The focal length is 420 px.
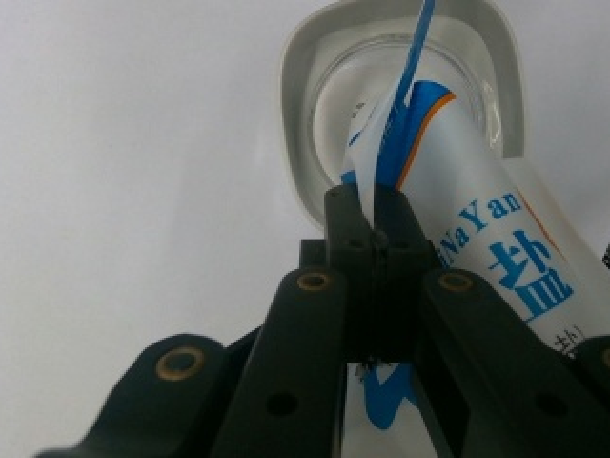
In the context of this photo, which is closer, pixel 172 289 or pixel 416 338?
pixel 416 338

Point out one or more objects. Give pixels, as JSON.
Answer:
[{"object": "white bowl", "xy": [311, 144]}, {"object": "white salt bag", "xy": [490, 237]}]

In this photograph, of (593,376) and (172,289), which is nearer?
(593,376)

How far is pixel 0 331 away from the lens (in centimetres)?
26.7

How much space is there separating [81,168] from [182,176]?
60mm

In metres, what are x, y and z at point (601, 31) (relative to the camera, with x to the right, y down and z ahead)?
(0.157, -0.105, 0.207)

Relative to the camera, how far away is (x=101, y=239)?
0.252 meters

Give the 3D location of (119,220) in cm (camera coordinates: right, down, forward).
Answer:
(-10.8, -0.5, 24.9)

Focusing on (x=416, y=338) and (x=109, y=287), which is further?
(x=109, y=287)

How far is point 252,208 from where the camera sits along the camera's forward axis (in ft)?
0.783

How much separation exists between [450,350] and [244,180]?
7.40 inches

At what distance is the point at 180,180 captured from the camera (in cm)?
24.2

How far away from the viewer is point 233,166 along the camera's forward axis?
0.779 feet

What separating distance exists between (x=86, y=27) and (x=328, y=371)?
0.843ft

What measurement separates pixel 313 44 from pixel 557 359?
0.115 m

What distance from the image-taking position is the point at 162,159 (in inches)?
9.53

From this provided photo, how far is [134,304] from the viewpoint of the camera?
0.833 ft

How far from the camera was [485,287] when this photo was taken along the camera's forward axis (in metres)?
0.075
